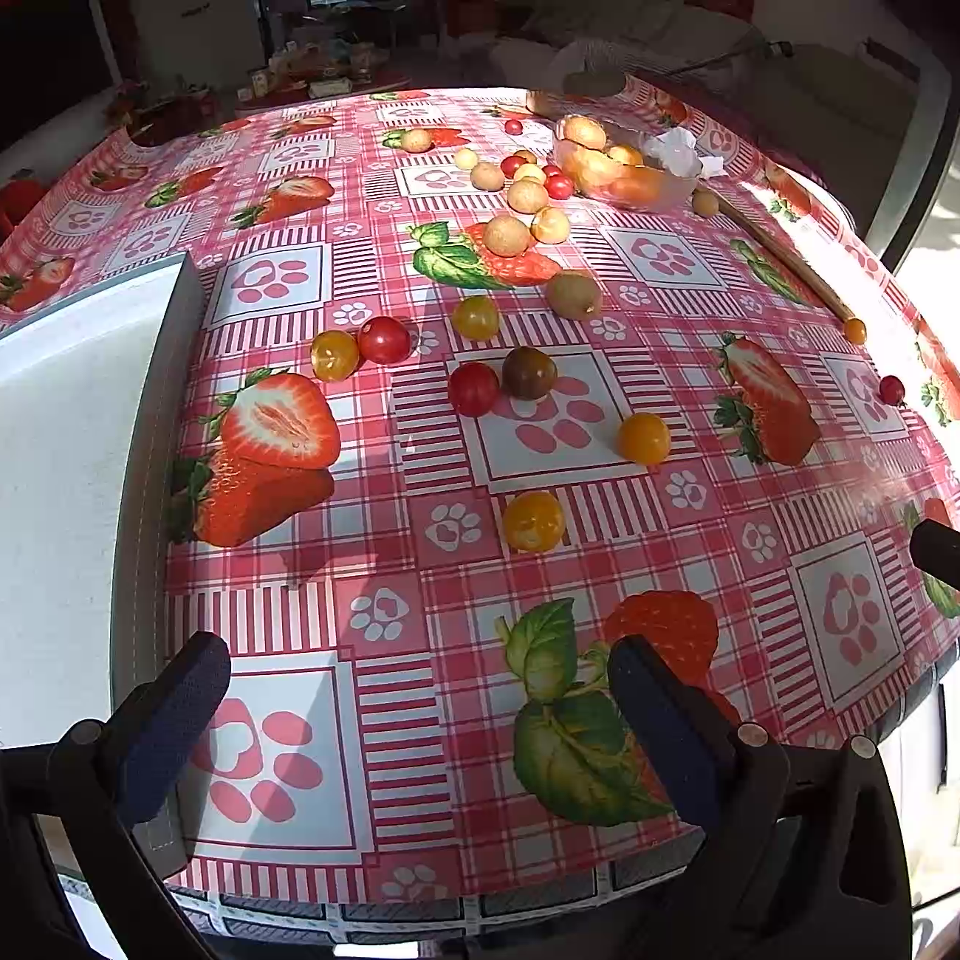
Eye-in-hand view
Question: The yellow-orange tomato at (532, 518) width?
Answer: 2.1 centimeters

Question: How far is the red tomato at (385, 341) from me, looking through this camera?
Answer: 18.0 centimeters

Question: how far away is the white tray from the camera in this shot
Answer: 20.7 centimeters

